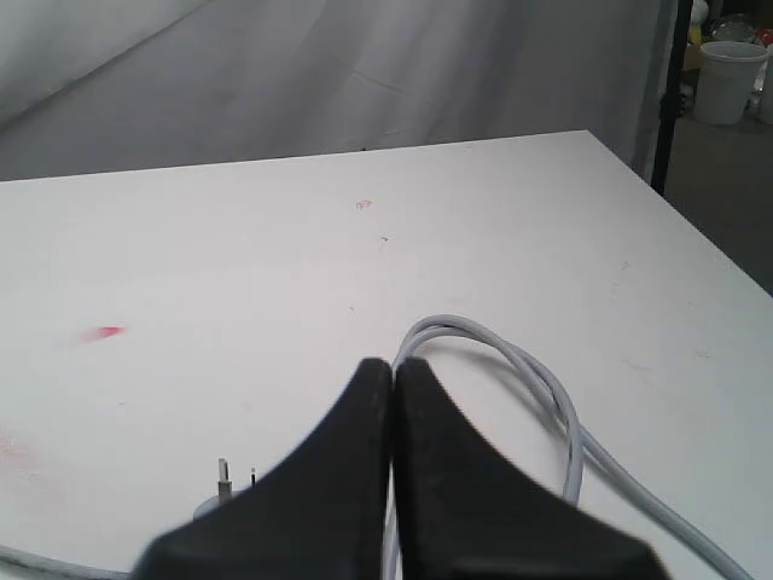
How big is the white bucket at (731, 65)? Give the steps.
Actual size ≈ 34.4 cm
Edges: (726, 124), (734, 42)
Size in the image = sqrt((734 - 726)^2 + (124 - 42)^2) = 82 px
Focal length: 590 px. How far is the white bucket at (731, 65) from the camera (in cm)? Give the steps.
Distance from the camera = focal length * actual size / size in the image = 590 * 34.4 / 82 = 247.5 cm
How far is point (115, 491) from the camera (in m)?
0.316
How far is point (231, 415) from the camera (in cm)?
35.6
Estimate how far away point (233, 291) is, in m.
0.460
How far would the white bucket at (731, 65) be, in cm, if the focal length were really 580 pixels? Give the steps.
Distance from the camera = focal length * actual size / size in the image = 580 * 34.4 / 82 = 243.3 cm
